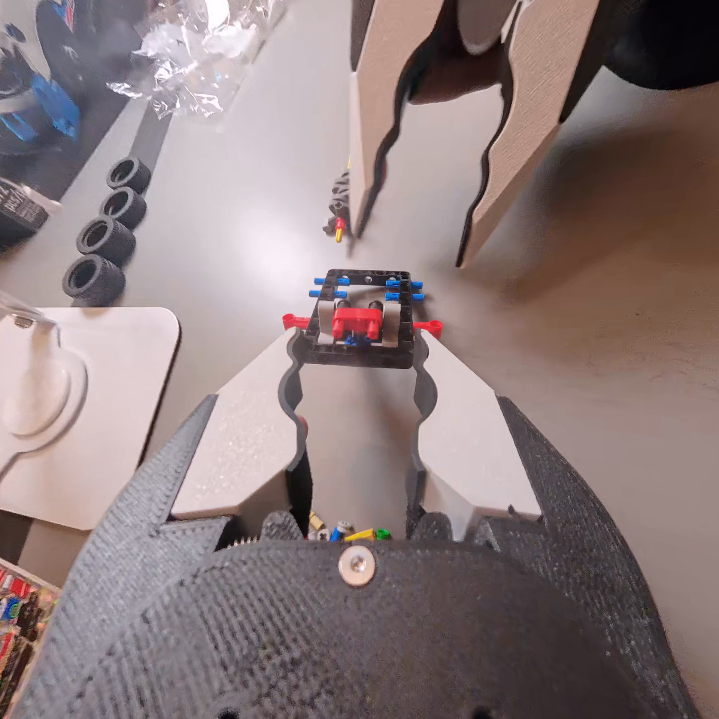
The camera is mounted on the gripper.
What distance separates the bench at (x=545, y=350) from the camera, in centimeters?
Around 17.5cm.
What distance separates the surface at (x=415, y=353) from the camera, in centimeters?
Around 12.8cm.
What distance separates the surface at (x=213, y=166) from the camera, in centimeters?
Around 30.5cm.
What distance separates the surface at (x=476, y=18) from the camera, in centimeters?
Around 13.2cm.
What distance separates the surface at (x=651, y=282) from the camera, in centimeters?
Around 17.2cm.
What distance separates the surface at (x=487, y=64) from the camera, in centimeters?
Around 15.2cm.
